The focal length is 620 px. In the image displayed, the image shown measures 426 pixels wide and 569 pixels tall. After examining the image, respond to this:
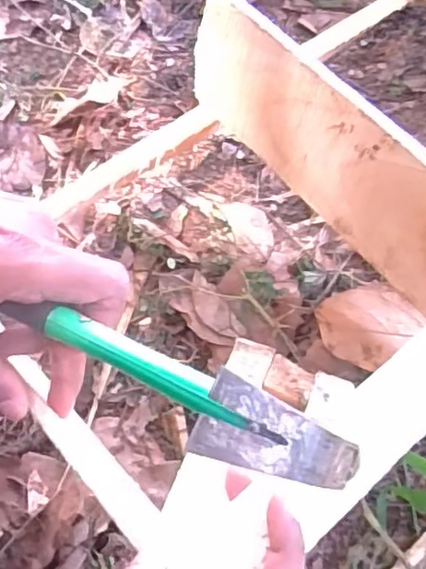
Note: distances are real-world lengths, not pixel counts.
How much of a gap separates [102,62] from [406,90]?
1.034 ft

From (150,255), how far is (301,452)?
369mm

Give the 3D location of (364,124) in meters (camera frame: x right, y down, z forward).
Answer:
(0.100, -0.106, 0.401)

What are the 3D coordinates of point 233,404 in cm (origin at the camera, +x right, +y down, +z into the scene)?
(0.6, 3.4, 17.9)

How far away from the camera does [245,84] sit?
1.566ft

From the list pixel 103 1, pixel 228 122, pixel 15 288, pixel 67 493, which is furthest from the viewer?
pixel 103 1

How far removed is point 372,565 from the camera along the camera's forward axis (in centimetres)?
43.9

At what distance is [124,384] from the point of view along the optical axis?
0.498 m

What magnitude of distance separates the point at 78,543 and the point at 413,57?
0.562 metres

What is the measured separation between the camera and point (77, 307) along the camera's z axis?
0.254 m

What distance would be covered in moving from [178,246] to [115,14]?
0.288 metres

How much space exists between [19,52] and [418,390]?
55.0 centimetres

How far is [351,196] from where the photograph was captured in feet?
1.486

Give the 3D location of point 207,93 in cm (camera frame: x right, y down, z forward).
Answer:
(-0.5, -16.6, 52.2)

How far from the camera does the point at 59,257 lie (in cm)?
24.2

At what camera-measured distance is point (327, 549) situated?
1.484ft

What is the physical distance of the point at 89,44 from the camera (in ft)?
2.049

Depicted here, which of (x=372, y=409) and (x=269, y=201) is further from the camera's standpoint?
(x=269, y=201)

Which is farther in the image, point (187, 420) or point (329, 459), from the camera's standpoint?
point (187, 420)

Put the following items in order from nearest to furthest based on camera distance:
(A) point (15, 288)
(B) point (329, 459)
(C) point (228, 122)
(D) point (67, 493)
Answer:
(B) point (329, 459) < (A) point (15, 288) < (D) point (67, 493) < (C) point (228, 122)

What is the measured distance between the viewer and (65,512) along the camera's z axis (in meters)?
0.435

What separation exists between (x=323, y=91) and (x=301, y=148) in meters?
0.062

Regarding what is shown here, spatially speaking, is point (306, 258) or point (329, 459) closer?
point (329, 459)
